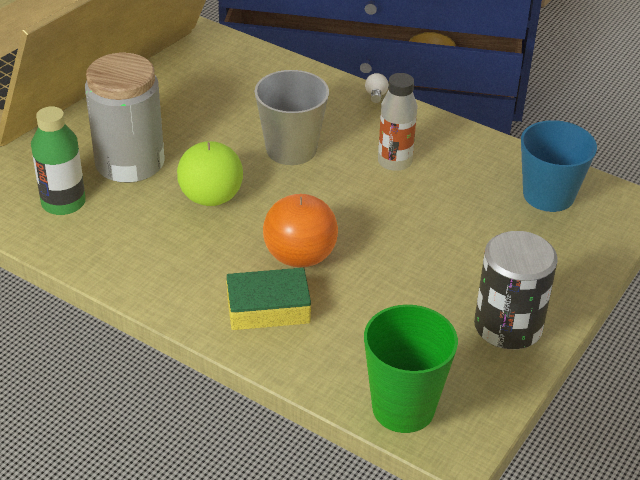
The cup at [408, 350] vs the laptop at [74, 48]: is the first one farther from the camera? no
At what distance from the camera does the bulb at [376, 86] appear? In feet, please. 5.3
At what distance from the camera does the sponge at [268, 298] appear? In feet, please. 4.3
Along the viewing direction, how far away is pixel [524, 229]? In feet, please. 4.7
